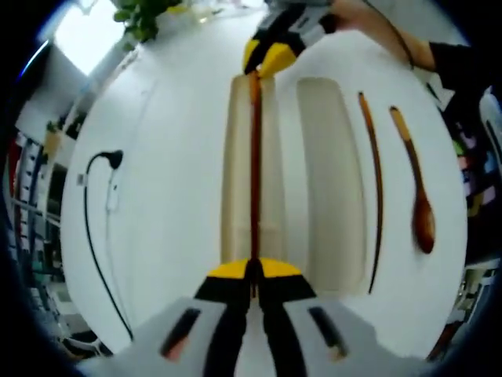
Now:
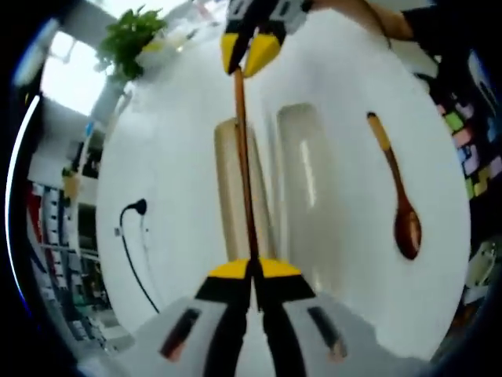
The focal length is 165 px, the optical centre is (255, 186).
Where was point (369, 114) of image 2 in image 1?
[391, 107]
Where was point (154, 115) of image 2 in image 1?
[157, 72]
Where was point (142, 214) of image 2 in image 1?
[114, 167]
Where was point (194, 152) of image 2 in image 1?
[195, 104]
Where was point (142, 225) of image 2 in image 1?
[111, 181]
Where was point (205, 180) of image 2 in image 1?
[200, 132]
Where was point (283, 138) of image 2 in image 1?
[304, 104]
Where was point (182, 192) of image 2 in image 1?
[168, 144]
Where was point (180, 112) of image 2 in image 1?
[188, 69]
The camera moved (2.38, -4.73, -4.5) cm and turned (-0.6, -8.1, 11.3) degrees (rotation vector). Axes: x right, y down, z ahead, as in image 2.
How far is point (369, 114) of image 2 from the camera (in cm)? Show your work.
In image 1: (391, 107)
Lens distortion: too large to triangulate
Depth ≈ 15.7 cm
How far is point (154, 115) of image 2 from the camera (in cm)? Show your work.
In image 1: (157, 72)
Lens distortion: too large to triangulate
Depth ≈ 36.6 cm
